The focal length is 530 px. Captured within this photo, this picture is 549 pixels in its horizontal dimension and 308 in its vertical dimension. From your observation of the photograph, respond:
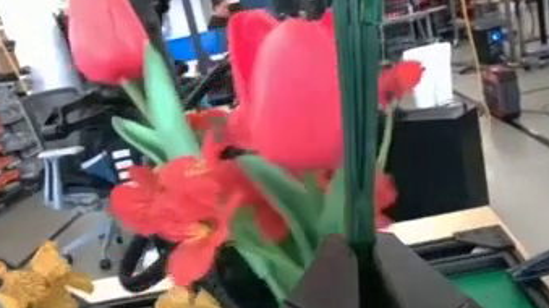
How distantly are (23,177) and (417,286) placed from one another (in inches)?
233.25

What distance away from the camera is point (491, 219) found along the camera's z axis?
731 millimetres

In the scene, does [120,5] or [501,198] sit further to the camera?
[501,198]

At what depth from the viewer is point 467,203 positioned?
2617mm

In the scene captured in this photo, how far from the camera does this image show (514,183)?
3094 mm

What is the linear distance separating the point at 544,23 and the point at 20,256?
5.081 meters

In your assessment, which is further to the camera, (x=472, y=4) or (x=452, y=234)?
(x=472, y=4)

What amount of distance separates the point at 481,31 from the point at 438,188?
3087mm

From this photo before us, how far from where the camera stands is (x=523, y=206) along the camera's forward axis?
9.126ft

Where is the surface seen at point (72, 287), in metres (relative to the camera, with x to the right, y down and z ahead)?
(-0.089, 0.059, 0.236)

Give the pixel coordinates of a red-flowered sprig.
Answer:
(344, 62)

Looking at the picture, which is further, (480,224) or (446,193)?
(446,193)

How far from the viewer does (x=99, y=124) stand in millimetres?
2083

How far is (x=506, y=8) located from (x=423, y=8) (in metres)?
0.806

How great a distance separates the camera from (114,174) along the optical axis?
7.098 feet

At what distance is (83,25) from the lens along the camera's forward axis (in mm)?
237

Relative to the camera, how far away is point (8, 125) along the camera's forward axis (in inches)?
209.37

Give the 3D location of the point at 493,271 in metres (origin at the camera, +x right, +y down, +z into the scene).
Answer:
(0.260, 0.139, 0.605)
